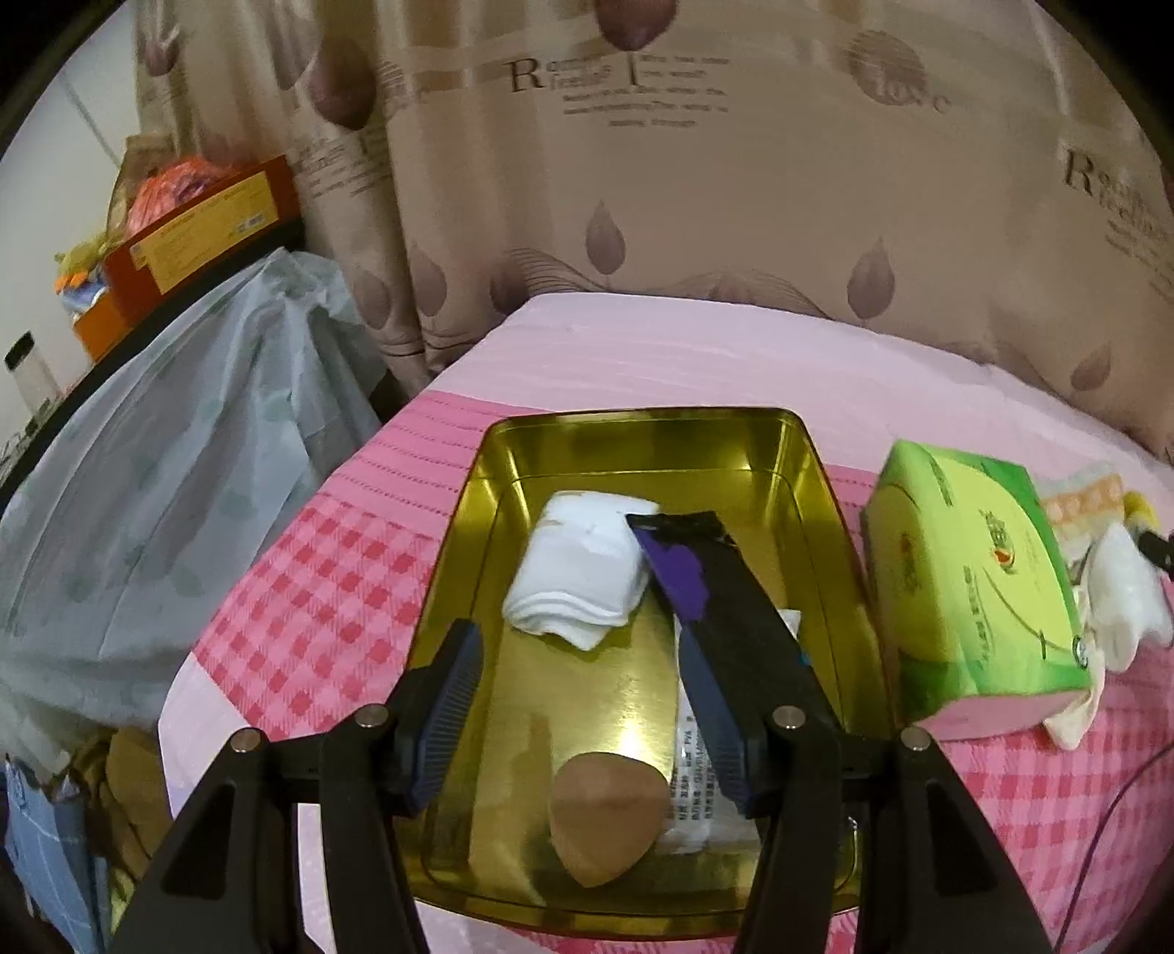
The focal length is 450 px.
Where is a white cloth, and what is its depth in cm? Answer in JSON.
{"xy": [580, 581], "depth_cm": 19.4}
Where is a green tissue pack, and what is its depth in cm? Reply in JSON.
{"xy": [952, 621], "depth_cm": 11.5}
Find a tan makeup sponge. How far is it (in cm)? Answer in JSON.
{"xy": [609, 803], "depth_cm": 12.7}
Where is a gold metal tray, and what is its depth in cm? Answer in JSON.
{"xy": [478, 856], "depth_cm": 14.1}
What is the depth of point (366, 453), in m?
0.33
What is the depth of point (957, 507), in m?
0.14
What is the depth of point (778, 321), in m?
0.39
